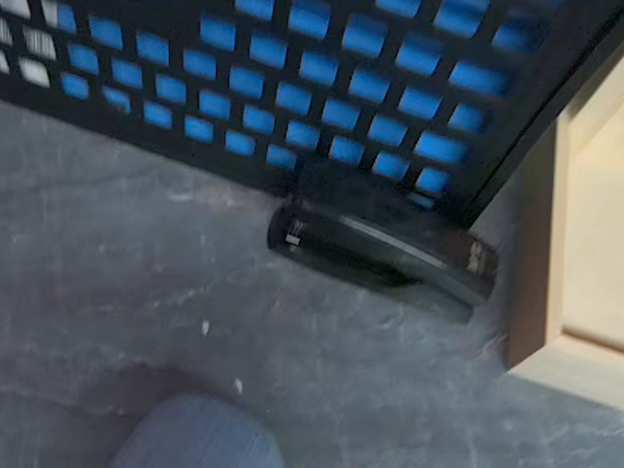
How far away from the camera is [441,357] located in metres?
0.291

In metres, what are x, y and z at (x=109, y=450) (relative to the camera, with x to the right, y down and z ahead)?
(-0.082, 0.082, 0.246)

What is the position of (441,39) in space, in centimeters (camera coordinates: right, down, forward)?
(4.4, -6.2, 21.3)

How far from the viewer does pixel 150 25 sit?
0.812 ft

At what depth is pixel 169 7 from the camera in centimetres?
23.6

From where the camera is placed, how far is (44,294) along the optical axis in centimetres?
27.1

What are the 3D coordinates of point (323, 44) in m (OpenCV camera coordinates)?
(0.004, -0.065, 0.228)

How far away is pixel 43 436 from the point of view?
0.244 meters

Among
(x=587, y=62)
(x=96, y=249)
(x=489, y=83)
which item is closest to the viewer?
(x=587, y=62)

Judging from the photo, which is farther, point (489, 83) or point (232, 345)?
point (232, 345)

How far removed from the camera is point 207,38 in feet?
0.803

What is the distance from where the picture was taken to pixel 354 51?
228 mm

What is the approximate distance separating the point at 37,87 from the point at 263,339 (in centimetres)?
15.9

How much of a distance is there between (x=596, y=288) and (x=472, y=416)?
0.315ft

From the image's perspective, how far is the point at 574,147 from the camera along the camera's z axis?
1.097 ft

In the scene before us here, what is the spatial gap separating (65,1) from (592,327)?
27.7cm

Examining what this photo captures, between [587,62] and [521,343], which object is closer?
[587,62]

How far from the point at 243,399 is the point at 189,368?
26 millimetres

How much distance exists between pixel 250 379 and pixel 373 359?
0.057m

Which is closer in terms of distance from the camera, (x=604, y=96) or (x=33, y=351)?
(x=33, y=351)

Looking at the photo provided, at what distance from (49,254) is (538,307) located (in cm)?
22.3

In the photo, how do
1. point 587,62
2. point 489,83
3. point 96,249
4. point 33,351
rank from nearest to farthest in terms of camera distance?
point 587,62
point 489,83
point 33,351
point 96,249

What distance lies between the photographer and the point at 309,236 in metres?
0.286
